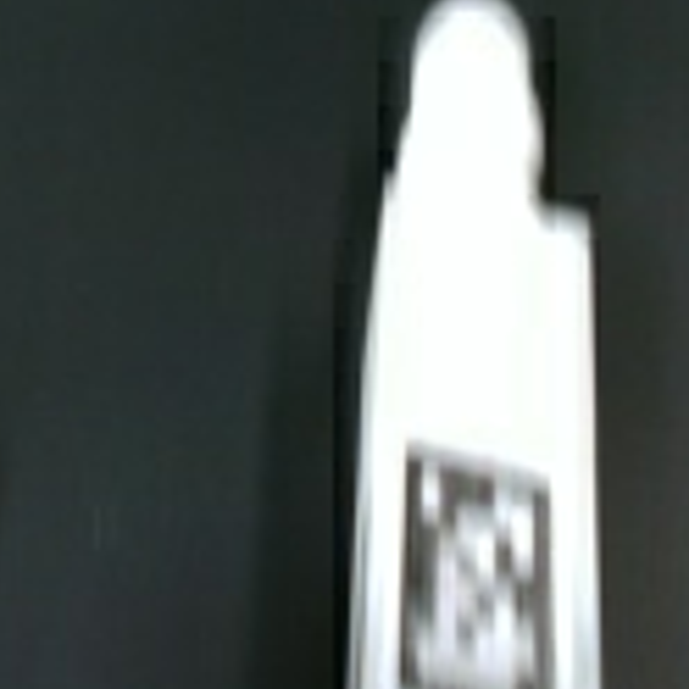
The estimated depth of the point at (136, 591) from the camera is 0.145 metres.
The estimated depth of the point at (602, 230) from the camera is 0.172 metres.
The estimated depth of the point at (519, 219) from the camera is 0.137 metres.
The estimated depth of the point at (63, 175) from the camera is 0.164 metres.
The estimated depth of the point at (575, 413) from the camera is 0.127 metres.
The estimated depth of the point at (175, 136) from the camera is 0.169 metres.
